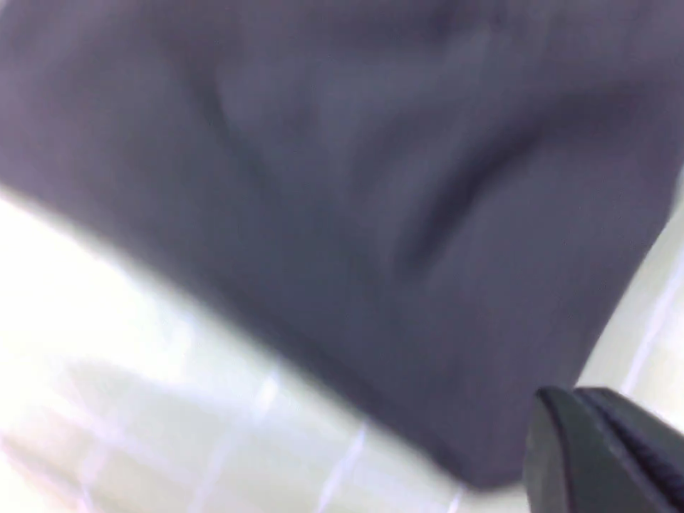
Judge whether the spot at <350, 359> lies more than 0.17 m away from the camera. Yes.
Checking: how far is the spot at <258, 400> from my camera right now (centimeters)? 30.9 cm.
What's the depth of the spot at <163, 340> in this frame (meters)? 0.321 m.
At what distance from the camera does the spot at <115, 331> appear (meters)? 0.324 m.
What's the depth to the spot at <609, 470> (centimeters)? 8.7 cm.
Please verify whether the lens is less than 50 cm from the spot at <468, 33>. Yes.
